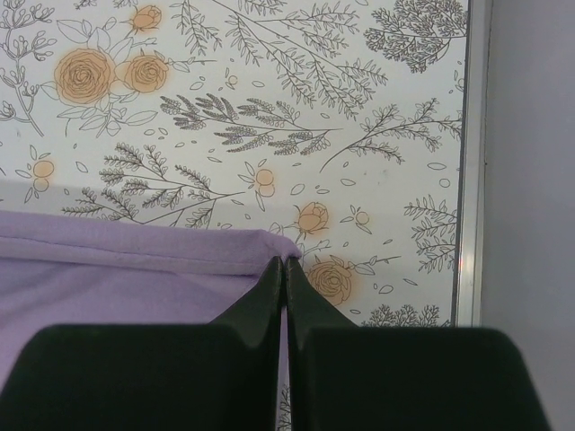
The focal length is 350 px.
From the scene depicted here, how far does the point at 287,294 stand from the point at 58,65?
0.757ft

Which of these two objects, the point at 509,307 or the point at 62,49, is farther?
the point at 62,49

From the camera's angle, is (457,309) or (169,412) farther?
(457,309)

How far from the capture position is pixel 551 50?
0.662 ft

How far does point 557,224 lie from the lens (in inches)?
7.25

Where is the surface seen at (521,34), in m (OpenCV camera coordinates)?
(0.147, -0.116, 0.220)

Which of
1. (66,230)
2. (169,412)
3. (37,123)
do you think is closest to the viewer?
(169,412)

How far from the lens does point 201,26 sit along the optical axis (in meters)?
0.231

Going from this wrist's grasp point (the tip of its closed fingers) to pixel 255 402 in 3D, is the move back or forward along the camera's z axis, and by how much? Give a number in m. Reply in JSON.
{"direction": "back", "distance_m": 0.094}

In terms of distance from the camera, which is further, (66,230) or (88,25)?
(88,25)

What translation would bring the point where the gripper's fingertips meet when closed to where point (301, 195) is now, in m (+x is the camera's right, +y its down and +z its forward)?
(0.010, -0.034, 0.065)

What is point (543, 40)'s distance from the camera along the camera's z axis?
20.7cm

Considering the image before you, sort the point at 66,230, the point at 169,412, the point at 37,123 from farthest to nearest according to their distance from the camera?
the point at 37,123 > the point at 66,230 > the point at 169,412

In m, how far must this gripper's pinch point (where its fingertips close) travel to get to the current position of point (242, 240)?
0.048

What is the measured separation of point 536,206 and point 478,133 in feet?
0.186

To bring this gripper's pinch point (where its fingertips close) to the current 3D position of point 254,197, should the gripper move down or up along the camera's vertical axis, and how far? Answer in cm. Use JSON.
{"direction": "up", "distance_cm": 3.2}

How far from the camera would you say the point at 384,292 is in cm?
20.6

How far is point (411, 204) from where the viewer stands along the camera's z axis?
21.3 cm

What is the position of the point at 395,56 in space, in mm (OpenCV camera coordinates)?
(70, -105, 226)

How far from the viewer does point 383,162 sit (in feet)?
0.710

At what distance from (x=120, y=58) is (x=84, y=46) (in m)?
0.026

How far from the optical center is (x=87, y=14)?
0.764ft

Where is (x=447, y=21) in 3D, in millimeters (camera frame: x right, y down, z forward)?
(105, -130, 229)

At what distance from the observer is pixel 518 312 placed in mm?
198

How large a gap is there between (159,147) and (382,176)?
0.456 feet

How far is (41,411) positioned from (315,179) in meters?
0.194

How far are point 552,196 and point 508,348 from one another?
0.200 m
